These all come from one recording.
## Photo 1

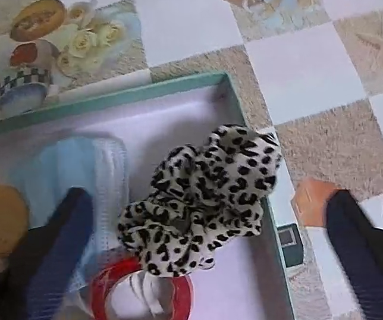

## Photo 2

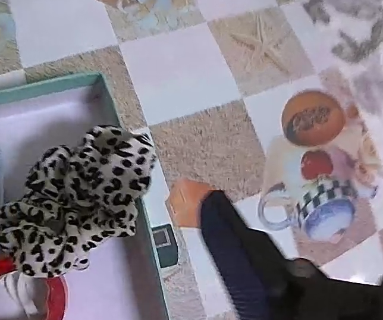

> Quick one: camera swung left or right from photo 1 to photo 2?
Right
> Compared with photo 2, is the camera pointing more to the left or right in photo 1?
Left
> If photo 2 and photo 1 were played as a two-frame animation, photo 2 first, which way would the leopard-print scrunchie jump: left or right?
Right
